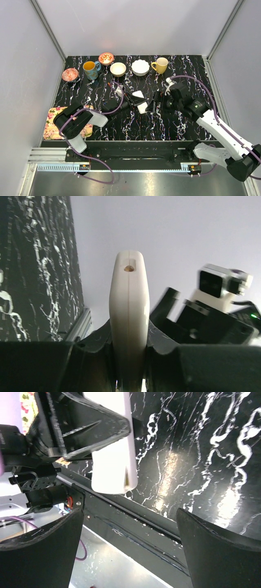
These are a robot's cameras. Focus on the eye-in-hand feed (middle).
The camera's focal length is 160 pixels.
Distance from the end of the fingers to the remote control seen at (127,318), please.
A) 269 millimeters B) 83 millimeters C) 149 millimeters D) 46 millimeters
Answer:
B
